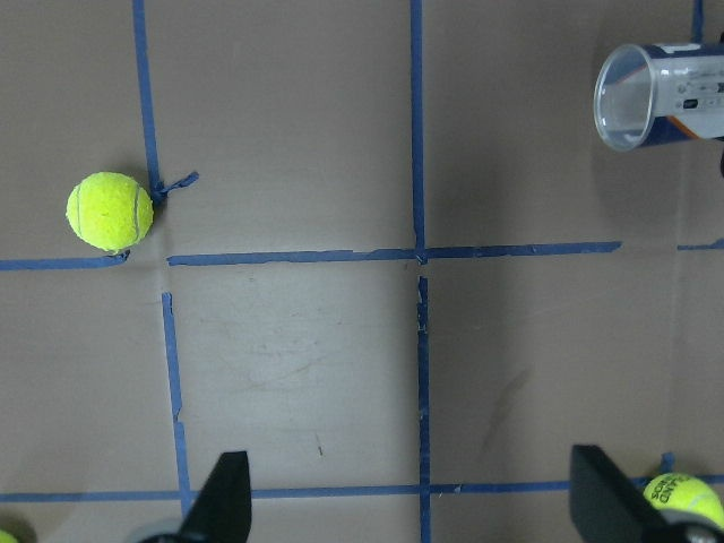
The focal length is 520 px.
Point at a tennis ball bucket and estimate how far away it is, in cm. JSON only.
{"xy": [660, 93], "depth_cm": 35.7}
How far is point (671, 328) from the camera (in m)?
0.499
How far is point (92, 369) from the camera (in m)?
0.508
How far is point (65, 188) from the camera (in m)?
0.478
